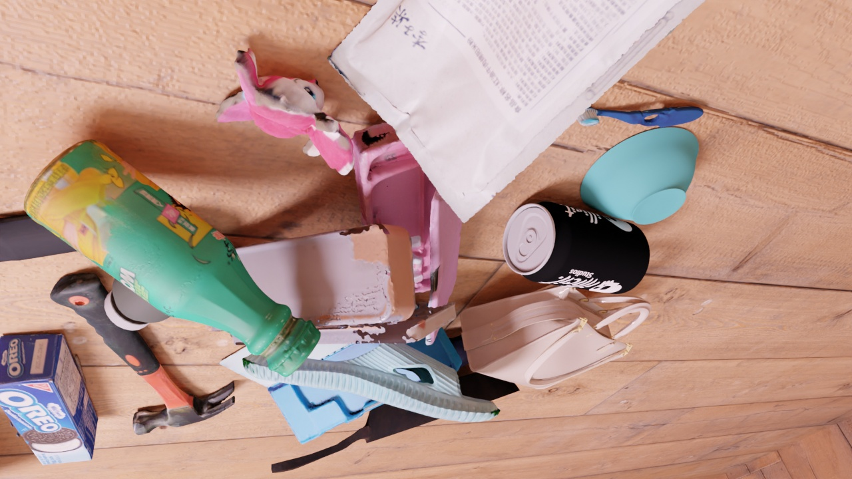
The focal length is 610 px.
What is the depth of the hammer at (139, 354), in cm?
66.4
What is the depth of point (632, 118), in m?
0.524
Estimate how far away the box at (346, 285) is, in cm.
51.4
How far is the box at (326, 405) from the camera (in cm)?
74.1
